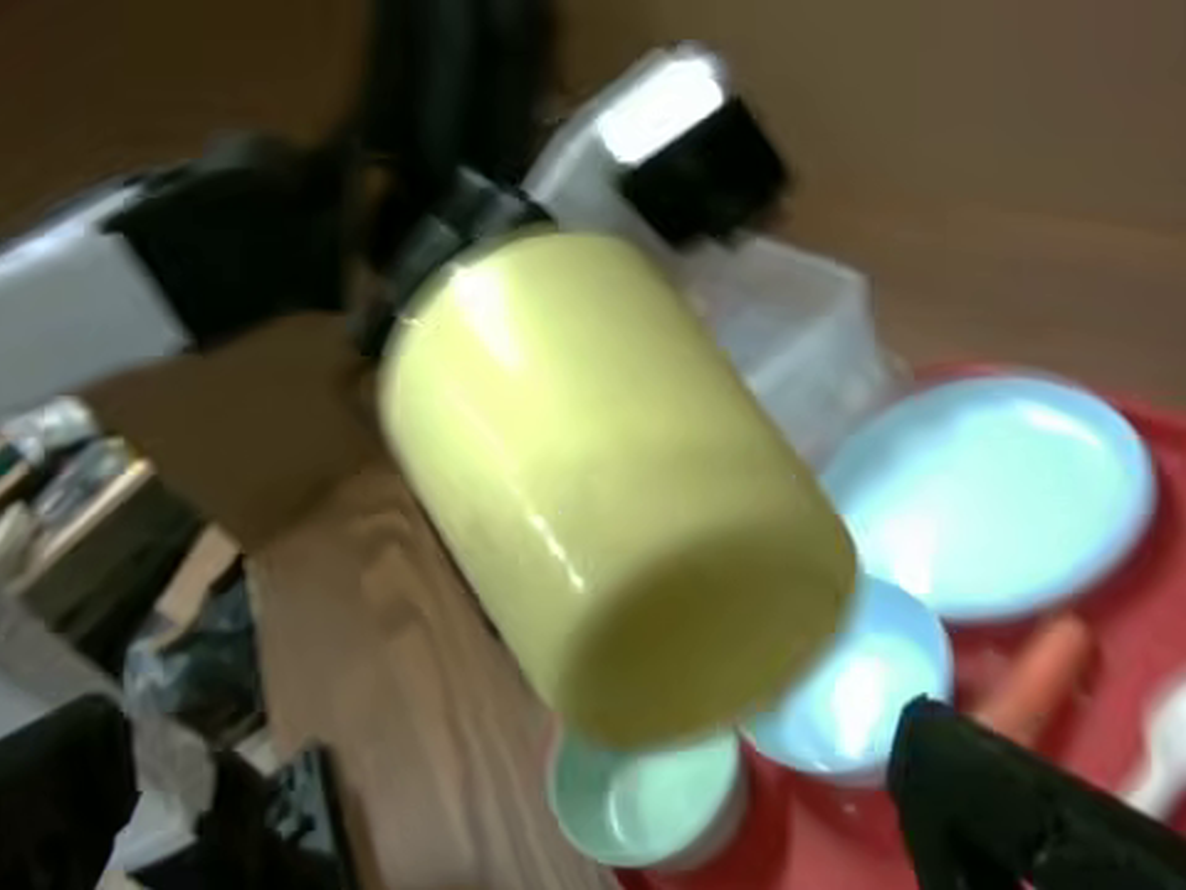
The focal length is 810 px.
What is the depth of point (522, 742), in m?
0.575
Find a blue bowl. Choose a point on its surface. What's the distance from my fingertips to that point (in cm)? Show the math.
Where the fingertips would meet: pixel (509, 738), depth ≈ 9.5 cm
Blue bowl: pixel (824, 733), depth ≈ 44.7 cm
Forward = object depth − fingertip depth = 44.7 − 9.5 = 35.2 cm
Right of the fingertips ≈ 17.5 cm
Down from the fingertips ≈ 12.7 cm
Straight-line distance = √(forward² + right² + down²) = √(35.2² + 17.5² + 12.7²) = 41.3 cm
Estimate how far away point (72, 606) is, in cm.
193.5
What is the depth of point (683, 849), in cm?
41.3
